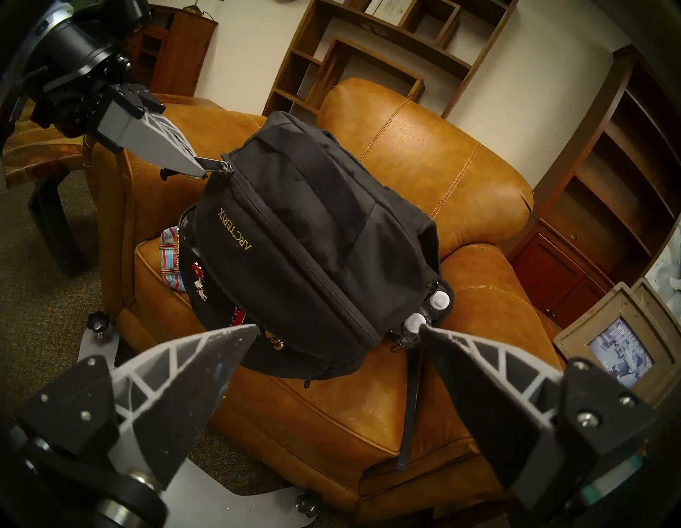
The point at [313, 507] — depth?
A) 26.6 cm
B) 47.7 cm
B)
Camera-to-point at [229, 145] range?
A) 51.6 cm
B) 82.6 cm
A)
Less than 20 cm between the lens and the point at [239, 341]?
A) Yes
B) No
A)
